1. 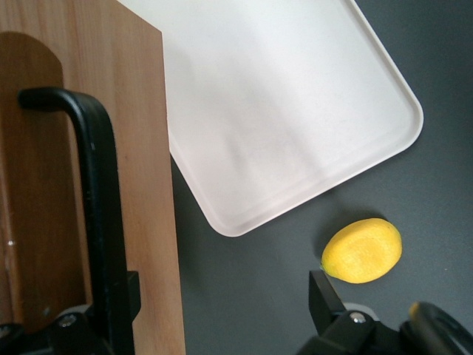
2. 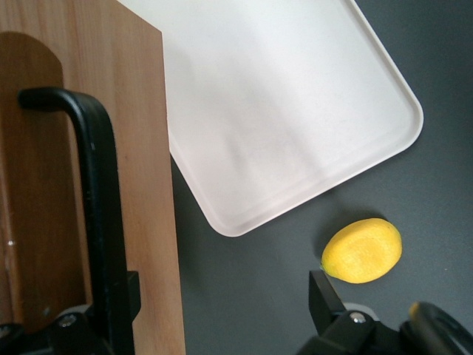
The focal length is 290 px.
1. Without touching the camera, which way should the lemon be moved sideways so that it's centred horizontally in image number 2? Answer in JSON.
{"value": "left"}
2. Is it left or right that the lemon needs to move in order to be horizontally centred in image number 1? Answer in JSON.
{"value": "left"}
